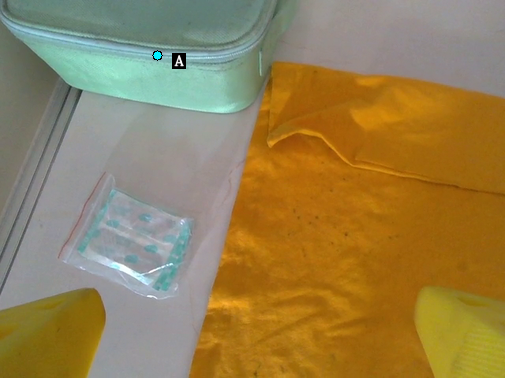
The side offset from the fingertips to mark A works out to 3 inches to the left.
